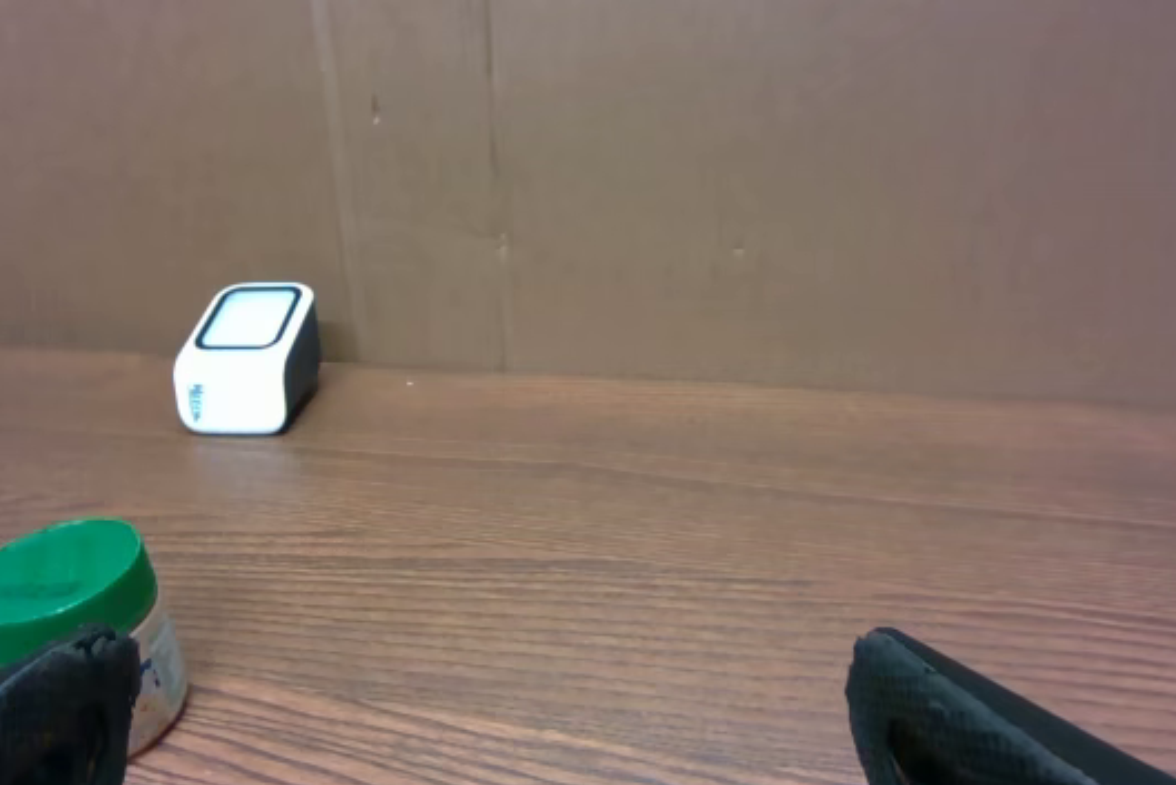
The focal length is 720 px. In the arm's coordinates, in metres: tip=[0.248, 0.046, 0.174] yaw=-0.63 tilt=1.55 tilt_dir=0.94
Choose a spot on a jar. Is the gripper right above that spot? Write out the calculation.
Jar: at (65, 579)
Spot straight below the gripper: below the image
Gap right in the image ≈ -0.176 m
Gap up in the image ≈ 0.149 m
Image right, in the arm's axes = (cos(yaw), sin(yaw)) = (cos(-0.63), sin(-0.63)) = (0.808, -0.589)
Image up, in the arm's axes = (-sin(yaw), cos(yaw)) = (0.589, 0.808)
Move = gap right * image right + gap up * image up = -0.176 * (0.808, -0.589) + 0.149 * (0.589, 0.808) = (-0.054, 0.224) m
New position = tip + move = (0.248, 0.046) + (-0.054, 0.224) = (0.194, 0.270) m
Length of the move = sqrt((-0.054)^2 + 0.224^2) = 0.230 m
Lined up (within 0.02 m)? 0.230 >= 0.02, so no
